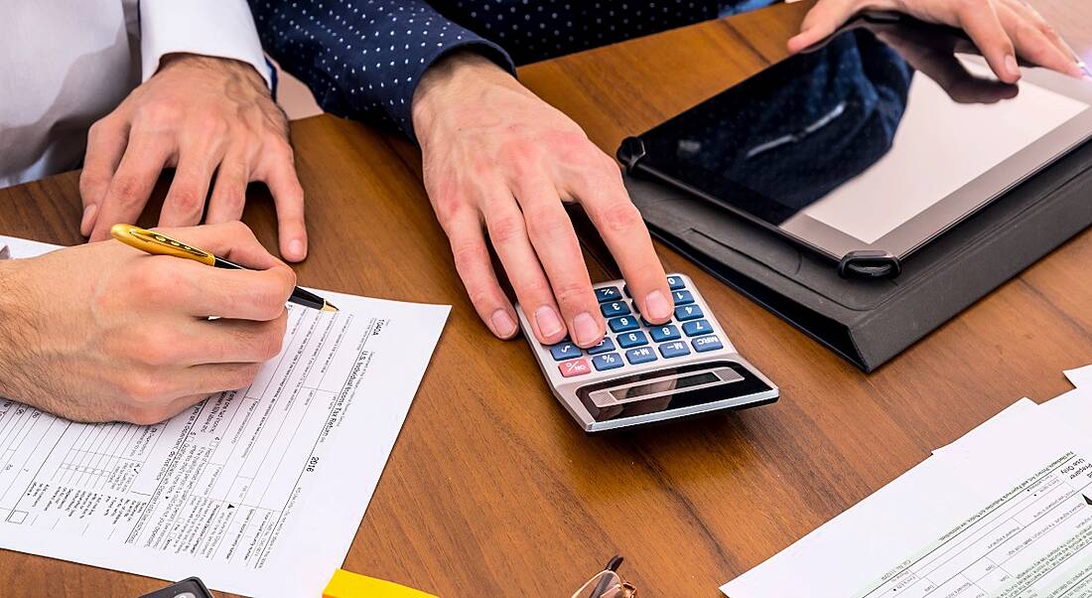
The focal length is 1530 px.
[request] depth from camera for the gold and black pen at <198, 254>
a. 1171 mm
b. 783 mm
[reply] b
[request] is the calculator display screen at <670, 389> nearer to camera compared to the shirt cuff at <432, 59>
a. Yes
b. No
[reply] a
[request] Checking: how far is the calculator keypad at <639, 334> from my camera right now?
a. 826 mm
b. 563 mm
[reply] a
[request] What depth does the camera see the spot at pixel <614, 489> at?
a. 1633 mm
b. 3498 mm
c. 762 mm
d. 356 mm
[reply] c
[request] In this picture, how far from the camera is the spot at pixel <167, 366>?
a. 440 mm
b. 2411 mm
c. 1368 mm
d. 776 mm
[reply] d
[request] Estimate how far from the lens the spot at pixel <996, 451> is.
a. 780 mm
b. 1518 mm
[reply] a
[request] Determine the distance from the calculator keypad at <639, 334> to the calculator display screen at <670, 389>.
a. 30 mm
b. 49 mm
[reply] b
